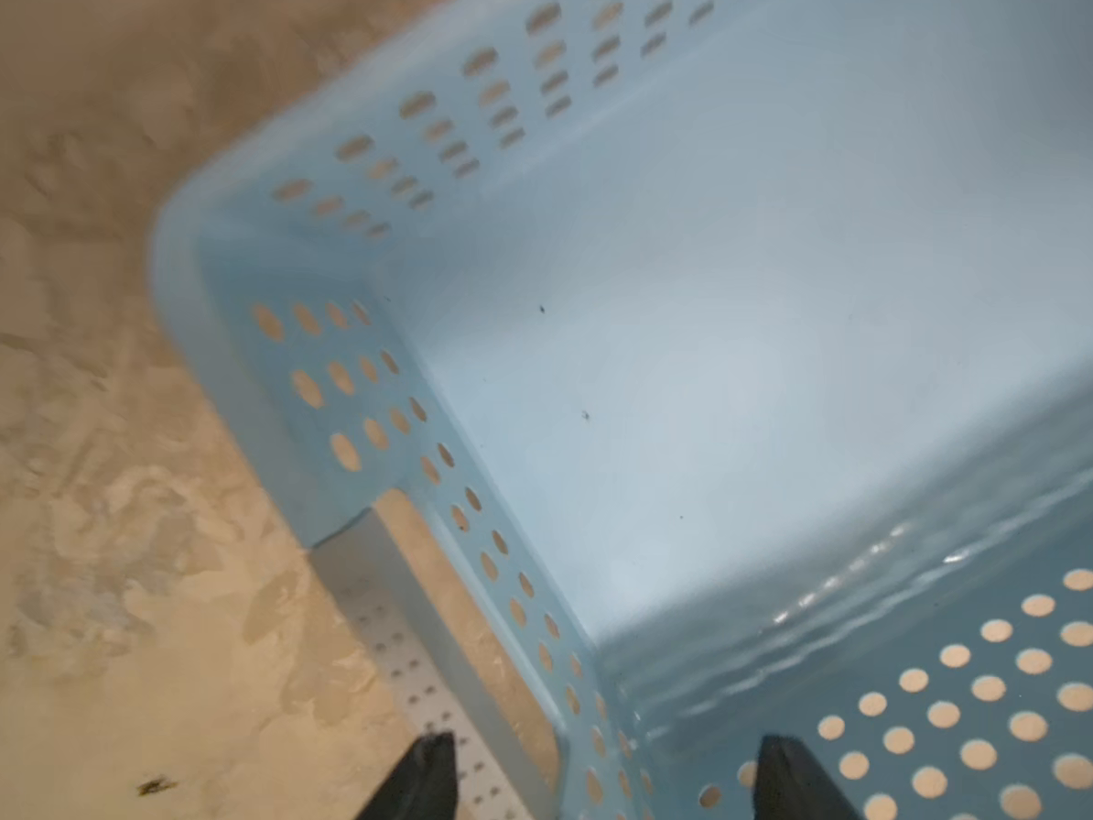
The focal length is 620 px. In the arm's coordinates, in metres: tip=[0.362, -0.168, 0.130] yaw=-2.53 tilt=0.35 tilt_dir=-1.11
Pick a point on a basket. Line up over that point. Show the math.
Basket: at (887, 277)
Where the gripper would land: (596, 544)
Error right in the image ~ 0.091 m
Error up in the image ~ 0.080 m
Image right, in the arm's axes = (cos(yaw), sin(yaw)) = (cos(-2.53), sin(-2.53)) = (-0.819, -0.574)
Image up, in the arm's axes = (-sin(yaw), cos(yaw)) = (0.574, -0.819)
Move = error right * image right + error up * image up = 0.091 * (-0.819, -0.574) + 0.080 * (0.574, -0.819) = (-0.029, -0.118) m
Target = tip + move = (0.362, -0.168) + (-0.029, -0.118) = (0.333, -0.286) m
Length of the move = sqrt((-0.029)**2 + (-0.118)**2) = 0.122 m
Lined up before moving (within 0.02 m)? 0.122 >= 0.02, so no
